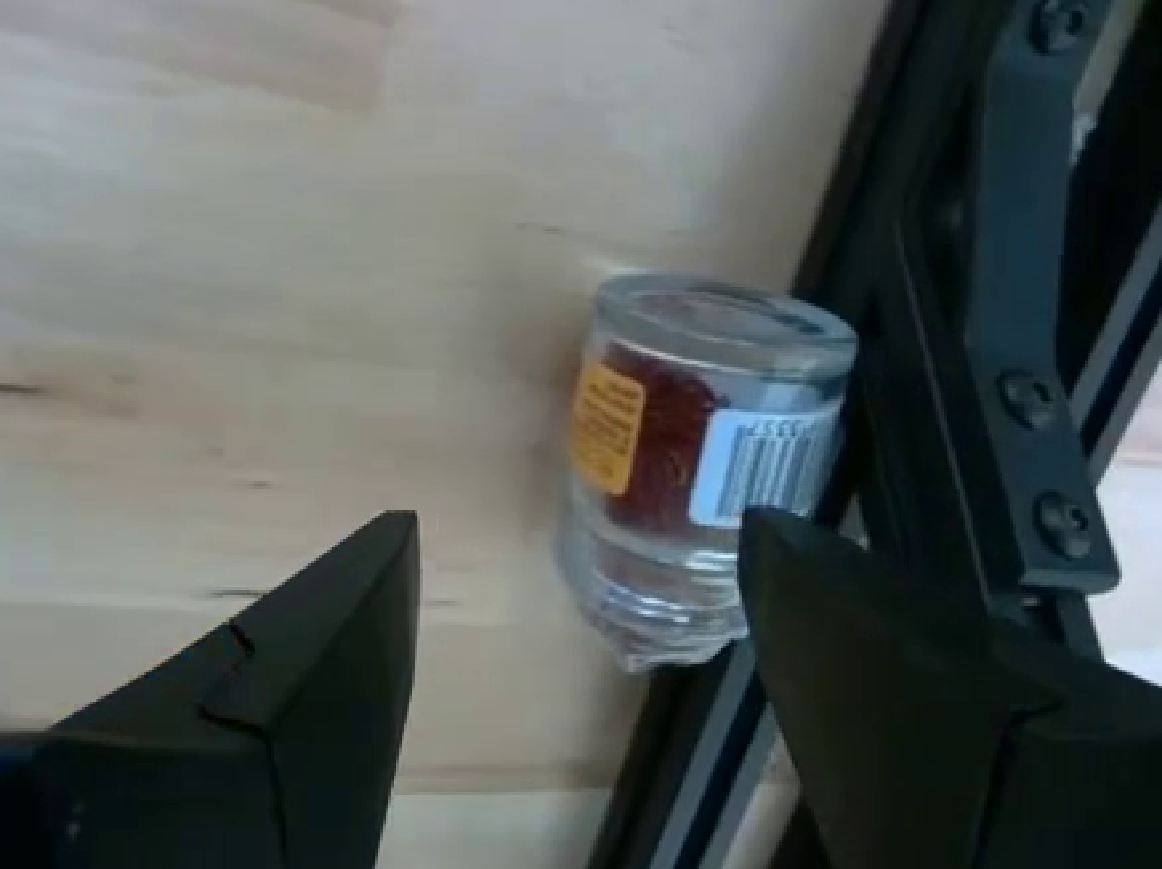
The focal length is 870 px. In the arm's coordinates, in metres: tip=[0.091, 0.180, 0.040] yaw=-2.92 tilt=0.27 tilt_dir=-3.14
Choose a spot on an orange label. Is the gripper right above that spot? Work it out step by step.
Orange label: at (607, 429)
Going straight down, the gripper lands at: (499, 396)
Error right in the picture ≈ 0.013 m
Error up in the picture ≈ 0.002 m
Picture right, in the arm's axes = (cos(yaw), sin(yaw)) = (cos(-2.92), sin(-2.92)) = (-0.976, -0.220)
Picture up, in the arm's axes = (-sin(yaw), cos(yaw)) = (0.220, -0.976)
Move = error right × picture right + error up × picture up = 0.013 × (-0.976, -0.220) + 0.002 × (0.220, -0.976) = (-0.012, -0.005) m
Target = tip + move = (0.091, 0.180) + (-0.012, -0.005) = (0.079, 0.175) m
Length of the move = √((-0.012)² + (-0.005)²) = 0.013 m
Lined up (within 0.02 m)? 0.013 < 0.02, so yes
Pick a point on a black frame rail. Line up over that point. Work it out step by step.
Black frame rail: at (977, 336)
Going straight down, the gripper lands at: (499, 396)
Error right in the picture ≈ 0.067 m
Error up in the picture ≈ 0.019 m
Picture right, in the arm's axes = (cos(yaw), sin(yaw)) = (cos(-2.92), sin(-2.92)) = (-0.976, -0.220)
Picture up, in the arm's axes = (-sin(yaw), cos(yaw)) = (0.220, -0.976)
Move = error right × picture right + error up × picture up = 0.067 × (-0.976, -0.220) + 0.019 × (0.220, -0.976) = (-0.061, -0.033) m
Target = tip + move = (0.091, 0.180) + (-0.061, -0.033) = (0.030, 0.147) m
Length of the move = √((-0.061)² + (-0.033)²) = 0.069 m
Lined up already (within 0.02 m)? 0.069 ≥ 0.02, so no
